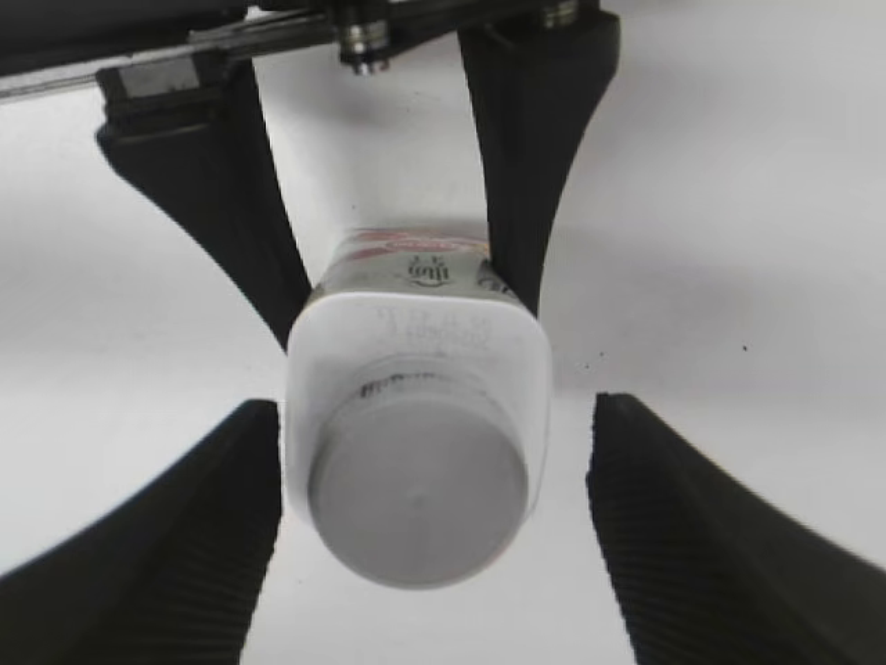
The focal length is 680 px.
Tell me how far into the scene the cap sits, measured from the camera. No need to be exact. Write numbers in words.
eleven centimetres

